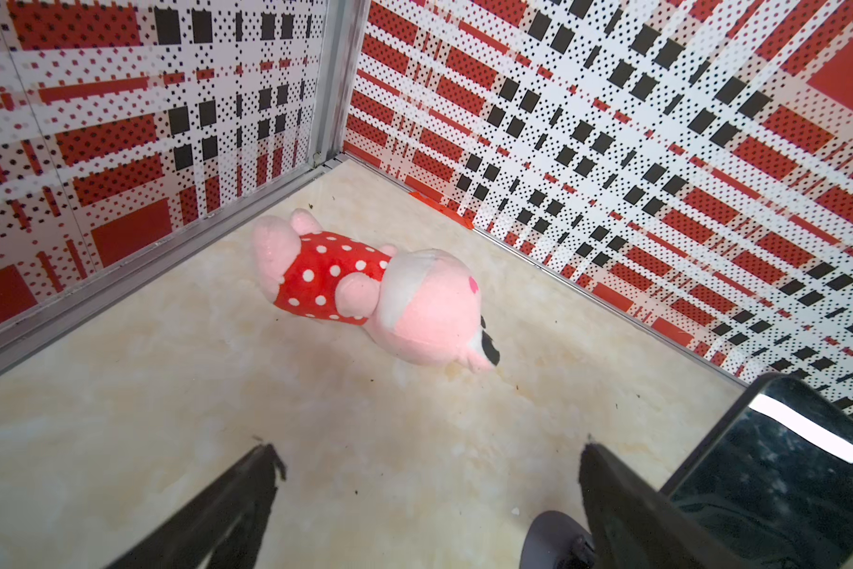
Ignoring left-right and up-down, how far ahead of the fingers along the gripper's axis is the plush seen at <410, 297>? Answer in centimetres.
14.0
How far to the left or right of where the gripper is pointing is the plush seen at <410, 297>? Answer in centimetres. Positive means right.
-1.0
